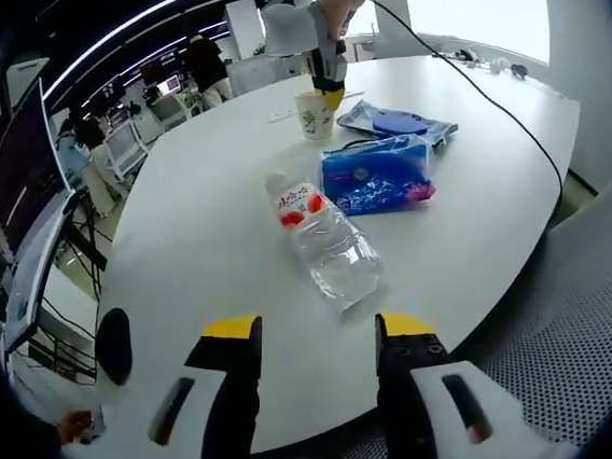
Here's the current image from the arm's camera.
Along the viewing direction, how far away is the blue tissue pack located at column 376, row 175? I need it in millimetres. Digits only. 254
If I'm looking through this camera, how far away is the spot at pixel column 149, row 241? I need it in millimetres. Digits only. 323
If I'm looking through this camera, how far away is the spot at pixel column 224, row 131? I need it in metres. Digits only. 0.583
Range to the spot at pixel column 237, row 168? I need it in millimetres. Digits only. 402
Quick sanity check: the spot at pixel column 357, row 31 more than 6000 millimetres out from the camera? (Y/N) N
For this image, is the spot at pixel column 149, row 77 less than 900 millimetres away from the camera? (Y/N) N
